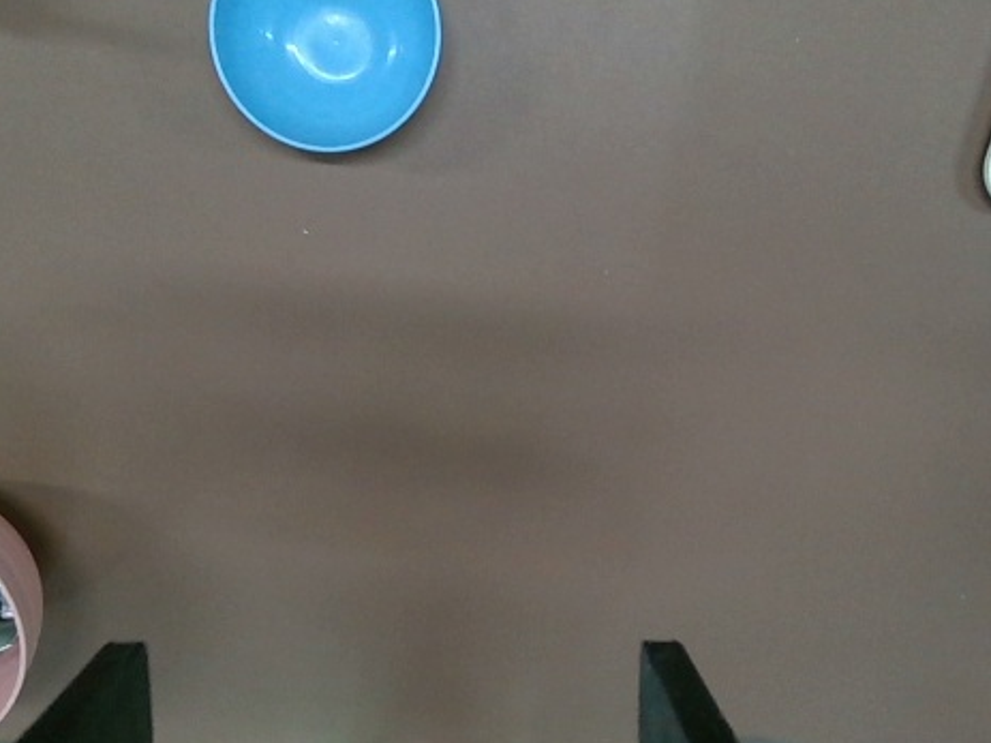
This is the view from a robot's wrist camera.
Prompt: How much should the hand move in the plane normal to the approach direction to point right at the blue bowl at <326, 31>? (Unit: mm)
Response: left by 67; up by 226

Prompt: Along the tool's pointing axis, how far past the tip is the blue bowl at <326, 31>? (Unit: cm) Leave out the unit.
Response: 37.0

